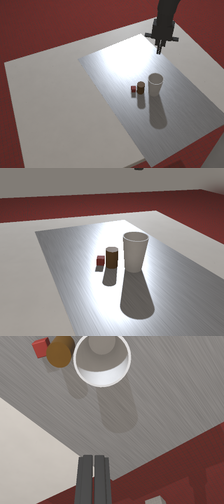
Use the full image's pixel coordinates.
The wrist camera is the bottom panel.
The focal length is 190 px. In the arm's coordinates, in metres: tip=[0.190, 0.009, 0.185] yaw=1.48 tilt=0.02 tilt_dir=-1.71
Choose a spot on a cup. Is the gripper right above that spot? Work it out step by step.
Cup: at (102, 356)
Spot straight below the gripper: (98, 347)
Offset right in the image ≈ 0.006 m
Offset up in the image ≈ -0.013 m
Image right, in the arm's axes = (cos(yaw), sin(yaw)) = (cos(1.48), sin(1.48)) = (0.091, 0.996)
Image up, in the arm's axes = (-sin(yaw), cos(yaw)) = (-0.996, 0.091)
Move = offset right × image right + offset up × image up = 0.006 × (0.091, 0.996) + (-0.013) × (-0.996, 0.091) = (0.013, 0.005) m
Target = tip + move = (0.190, 0.009) + (0.013, 0.005) = (0.203, 0.014) m
Distance to move = √(0.013² + 0.005²) = 0.014 m
Lined up (within 0.02 m)? 0.014 < 0.02, so yes
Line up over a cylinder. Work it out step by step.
Cylinder: at (61, 350)
Spot straight below the gripper: (98, 347)
Offset right in the image ≈ -0.053 m
Offset up in the image ≈ 0.007 m
Image right, in the arm's axes = (cos(yaw), sin(yaw)) = (cos(1.48), sin(1.48)) = (0.091, 0.996)
Image up, in the arm's axes = (-sin(yaw), cos(yaw)) = (-0.996, 0.091)
Move = offset right × image right + offset up × image up = -0.053 × (0.091, 0.996) + 0.007 × (-0.996, 0.091) = (-0.012, -0.052) m
Target = tip + move = (0.190, 0.009) + (-0.012, -0.052) = (0.178, -0.043) m
Distance to move = √((-0.012)² + (-0.052)²) = 0.053 m
Lined up before the move (within 0.02 m)? 0.053 ≥ 0.02, so no
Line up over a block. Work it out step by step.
Block: at (41, 347)
Spot straight below the gripper: (98, 347)
Offset right in the image ≈ -0.090 m
Offset up in the image ≈ 0.002 m
Image right, in the arm's axes = (cos(yaw), sin(yaw)) = (cos(1.48), sin(1.48)) = (0.091, 0.996)
Image up, in the arm's axes = (-sin(yaw), cos(yaw)) = (-0.996, 0.091)
Move = offset right × image right + offset up × image up = -0.090 × (0.091, 0.996) + 0.002 × (-0.996, 0.091) = (-0.010, -0.089) m
Target = tip + move = (0.190, 0.009) + (-0.010, -0.089) = (0.180, -0.080) m
Distance to move = √((-0.010)² + (-0.089)²) = 0.090 m
Lined up before the move (within 0.02 m)? 0.090 ≥ 0.02, so no
